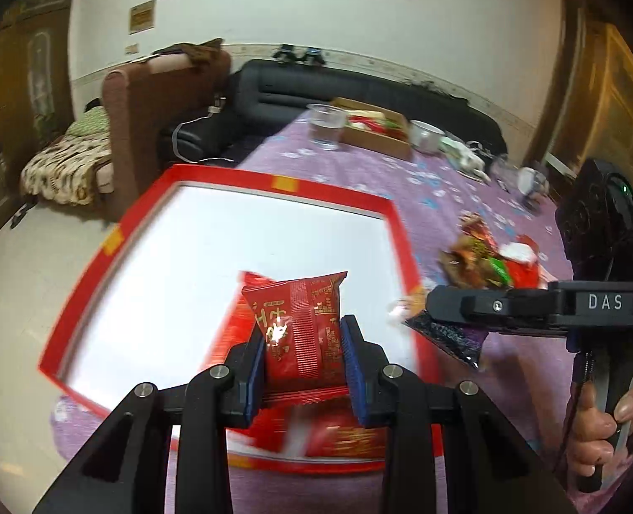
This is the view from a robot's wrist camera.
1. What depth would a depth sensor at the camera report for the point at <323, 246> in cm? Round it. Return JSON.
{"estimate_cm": 25}
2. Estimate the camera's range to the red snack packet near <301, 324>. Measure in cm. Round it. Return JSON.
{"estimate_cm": 10}
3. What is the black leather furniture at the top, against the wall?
Sofa
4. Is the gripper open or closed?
Closed on a packet
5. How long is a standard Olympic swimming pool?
50 metres
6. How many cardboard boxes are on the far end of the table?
There is one cardboard box.
